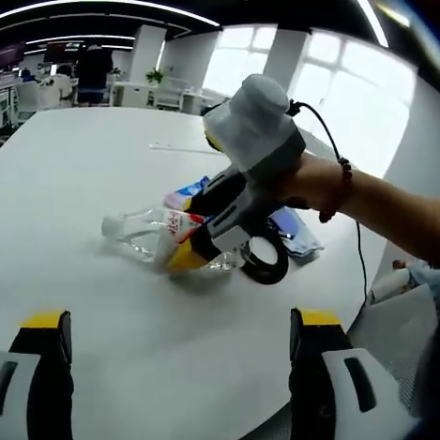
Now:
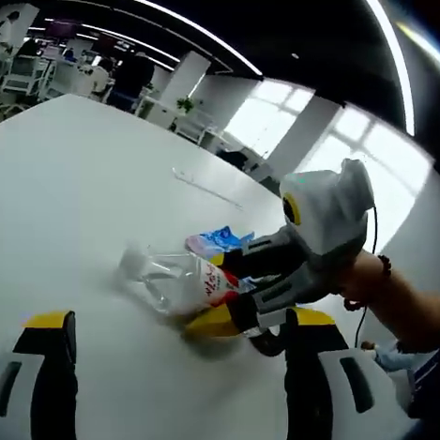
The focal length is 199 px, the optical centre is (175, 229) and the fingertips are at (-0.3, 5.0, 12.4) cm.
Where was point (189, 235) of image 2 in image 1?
[167, 193]
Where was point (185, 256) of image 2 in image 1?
[155, 211]
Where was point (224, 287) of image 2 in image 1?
[187, 226]
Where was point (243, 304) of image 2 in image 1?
[200, 234]
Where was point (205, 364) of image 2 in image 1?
[197, 299]
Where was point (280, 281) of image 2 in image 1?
[229, 206]
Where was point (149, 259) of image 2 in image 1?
[123, 221]
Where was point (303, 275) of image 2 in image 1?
[246, 195]
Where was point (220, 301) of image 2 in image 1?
[185, 238]
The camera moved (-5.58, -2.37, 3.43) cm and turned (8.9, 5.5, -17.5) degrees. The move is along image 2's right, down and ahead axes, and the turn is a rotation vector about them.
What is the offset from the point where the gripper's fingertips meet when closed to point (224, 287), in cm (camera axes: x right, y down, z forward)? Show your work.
Same point in image 1: (187, 226)
Lens distortion: small
Corrected for the turn = (187, 226) rotated by (-8.9, -5.5, 17.5) degrees = (164, 258)
Disparity in x = 164 - 224 = -60 px
Pixels from centre = 164 - 175 = -11 px
Depth = (focal length * move right - pixels from centre * move ahead) / disparity = (199 * (-5.58) - (-11) * 3.43) / (-60) = (-1110.42 - (-37.73)) / (-60) = -1072.69 / (-60) = 17.9 cm
Right of the camera ~ 4.6 cm
Down from the camera ~ 5.5 cm
Offset = (right, down, depth) - fingertips = (4.6, 5.5, 17.9) - (-0.3, 5.0, 12.4) = (4.9, 0.5, 5.5) cm
Is that point where the fingertips would close? no
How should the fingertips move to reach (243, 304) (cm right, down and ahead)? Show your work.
Same point in image 1: (200, 234)
Lens distortion: too large to triangulate
Depth ~ 14.7 cm
Right of the camera ~ 5.5 cm
Down from the camera ~ 6.1 cm
Offset = (right, down, depth) - fingertips = (5.5, 6.1, 14.7) - (-0.3, 5.0, 12.4) = (5.8, 1.1, 2.3) cm
Is that point where the fingertips would close? no
